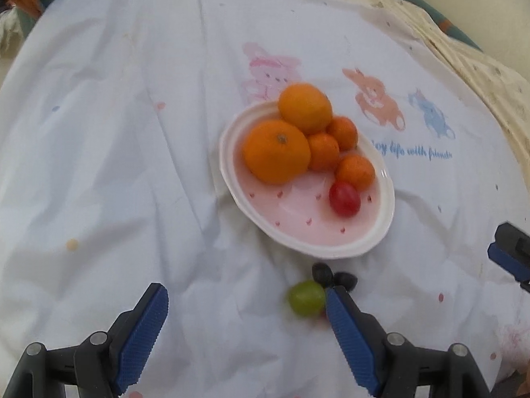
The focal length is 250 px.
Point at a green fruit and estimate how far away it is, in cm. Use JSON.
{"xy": [306, 298], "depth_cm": 18.9}
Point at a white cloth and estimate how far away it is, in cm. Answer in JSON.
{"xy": [120, 92], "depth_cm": 22.7}
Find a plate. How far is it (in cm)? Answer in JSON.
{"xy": [295, 213], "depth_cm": 24.0}
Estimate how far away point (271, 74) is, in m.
0.299
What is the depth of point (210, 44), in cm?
28.8
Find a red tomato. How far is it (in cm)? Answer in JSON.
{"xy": [344, 196], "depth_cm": 23.2}
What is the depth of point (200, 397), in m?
0.149
